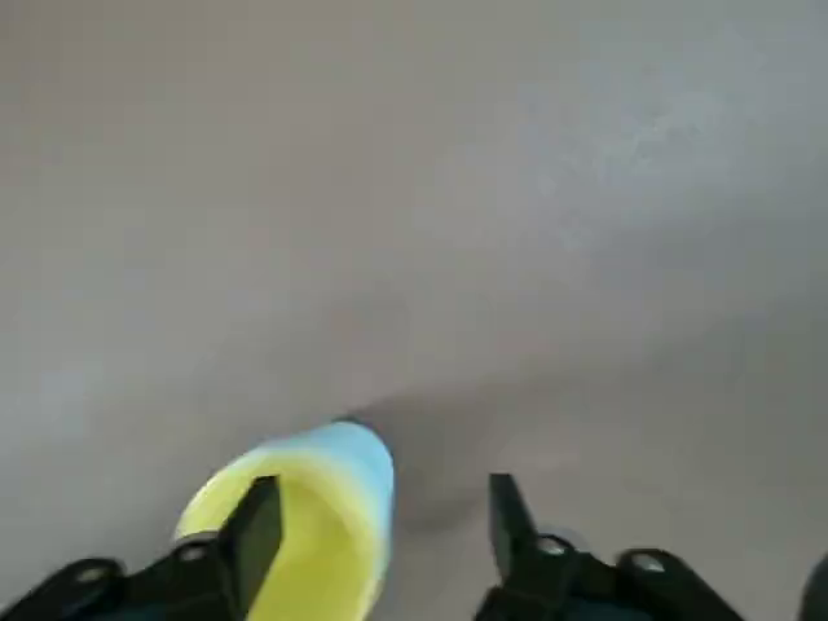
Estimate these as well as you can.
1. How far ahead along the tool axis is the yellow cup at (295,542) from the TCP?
~1.3 cm
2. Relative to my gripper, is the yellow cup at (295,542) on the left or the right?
Left
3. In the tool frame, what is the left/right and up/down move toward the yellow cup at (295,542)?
Left 3.3 cm, down 2.6 cm
